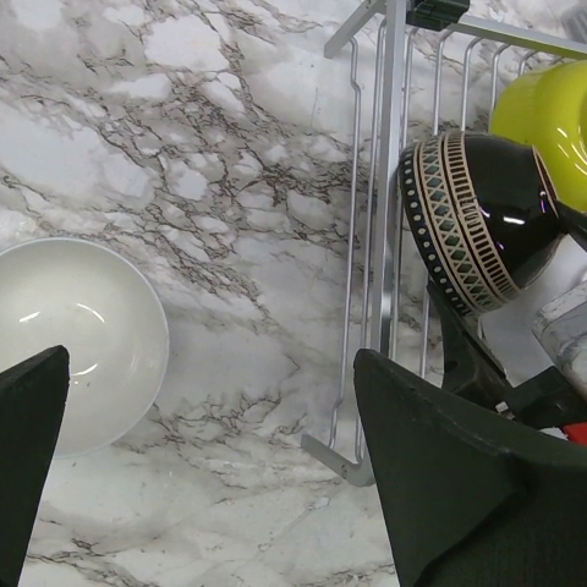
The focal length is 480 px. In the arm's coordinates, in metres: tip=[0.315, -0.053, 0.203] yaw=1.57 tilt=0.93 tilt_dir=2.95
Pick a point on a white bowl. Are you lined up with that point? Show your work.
White bowl: pixel (50, 292)
Spot straight below the gripper: (158, 336)
Error right in the image ≈ -0.068 m
Error up in the image ≈ 0.028 m
Image right, in the arm's axes = (cos(yaw), sin(yaw)) = (cos(1.57), sin(1.57)) = (0.001, 1.000)
Image up, in the arm's axes = (-sin(yaw), cos(yaw)) = (-1.000, 0.001)
Move = error right · image right + error up · image up = -0.068 · (0.001, 1.000) + 0.028 · (-1.000, 0.001) = (-0.028, -0.068) m
New position = tip + move = (0.315, -0.053) + (-0.028, -0.068) = (0.287, -0.121) m
Distance to move = √((-0.028)² + (-0.068)²) = 0.074 m
Lined up (within 0.02 m)? 0.074 ≥ 0.02, so no
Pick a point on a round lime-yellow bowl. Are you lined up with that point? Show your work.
Round lime-yellow bowl: pixel (561, 110)
Spot straight below the gripper: (158, 336)
Error right in the image ≈ 0.248 m
Error up in the image ≈ 0.145 m
Image right, in the arm's axes = (cos(yaw), sin(yaw)) = (cos(1.57), sin(1.57)) = (0.001, 1.000)
Image up, in the arm's axes = (-sin(yaw), cos(yaw)) = (-1.000, 0.001)
Move = error right · image right + error up · image up = 0.248 · (0.001, 1.000) + 0.145 · (-1.000, 0.001) = (-0.145, 0.248) m
New position = tip + move = (0.315, -0.053) + (-0.145, 0.248) = (0.170, 0.195) m
Distance to move = √((-0.145)² + 0.248²) = 0.287 m
Lined up (within 0.02 m)? 0.287 ≥ 0.02, so no
